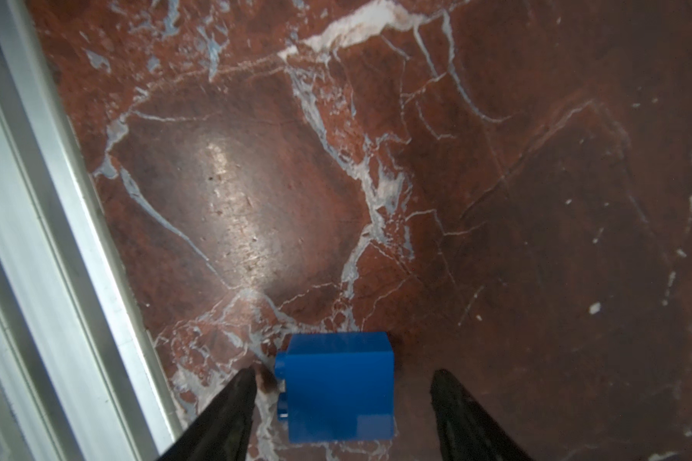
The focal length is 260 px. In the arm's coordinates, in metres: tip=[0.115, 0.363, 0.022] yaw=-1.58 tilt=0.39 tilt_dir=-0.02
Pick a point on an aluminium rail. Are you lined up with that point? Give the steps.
Aluminium rail: at (60, 239)
Where the gripper would land: (337, 380)
Error right in the picture ~ -0.106 m
Error up in the picture ~ 0.048 m
Picture right, in the arm's axes = (cos(yaw), sin(yaw)) = (cos(-1.58), sin(-1.58)) = (-0.009, -1.000)
Picture up, in the arm's axes = (-sin(yaw), cos(yaw)) = (1.000, -0.009)
Move = error right * picture right + error up * picture up = -0.106 * (-0.009, -1.000) + 0.048 * (1.000, -0.009) = (0.049, 0.106) m
Target = tip + move = (0.115, 0.363) + (0.049, 0.106) = (0.164, 0.469) m
Length of the move = sqrt(0.049**2 + 0.106**2) = 0.117 m
Lined up (within 0.02 m)? 0.117 >= 0.02, so no
